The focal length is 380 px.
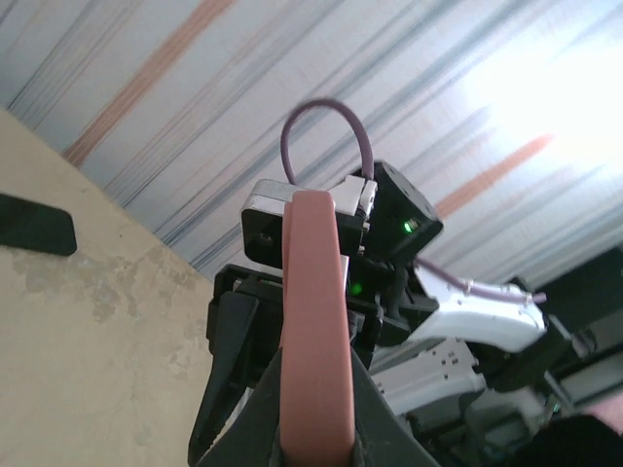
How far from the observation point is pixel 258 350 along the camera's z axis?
0.209 m

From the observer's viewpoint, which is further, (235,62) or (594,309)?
(594,309)

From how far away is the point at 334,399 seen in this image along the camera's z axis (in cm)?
6.2

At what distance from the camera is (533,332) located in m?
0.407

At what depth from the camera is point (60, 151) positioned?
2.180 ft

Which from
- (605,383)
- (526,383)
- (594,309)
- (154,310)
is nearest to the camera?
(526,383)

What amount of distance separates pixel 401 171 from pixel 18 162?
60.5cm

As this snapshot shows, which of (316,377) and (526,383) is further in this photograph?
(526,383)

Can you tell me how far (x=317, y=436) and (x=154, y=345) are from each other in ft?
1.749

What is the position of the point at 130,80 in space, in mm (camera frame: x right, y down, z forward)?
(-288, -246, 614)

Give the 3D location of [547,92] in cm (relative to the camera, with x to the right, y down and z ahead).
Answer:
(40.9, -23.6, 64.1)

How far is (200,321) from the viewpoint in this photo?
2.084 ft

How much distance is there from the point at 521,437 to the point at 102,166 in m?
3.473

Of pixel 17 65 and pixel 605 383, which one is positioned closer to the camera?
pixel 17 65

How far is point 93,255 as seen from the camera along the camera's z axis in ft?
1.761

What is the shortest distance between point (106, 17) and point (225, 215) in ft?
1.207

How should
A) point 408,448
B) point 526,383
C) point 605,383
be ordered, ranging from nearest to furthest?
point 408,448, point 526,383, point 605,383

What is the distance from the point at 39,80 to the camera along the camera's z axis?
0.609m

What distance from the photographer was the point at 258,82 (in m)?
0.621

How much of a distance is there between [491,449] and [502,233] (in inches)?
117.93

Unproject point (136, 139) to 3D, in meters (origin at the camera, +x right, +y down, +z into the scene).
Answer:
(-0.299, -0.160, 0.660)

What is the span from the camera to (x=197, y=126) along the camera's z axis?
653mm

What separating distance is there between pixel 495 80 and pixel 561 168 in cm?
22.4
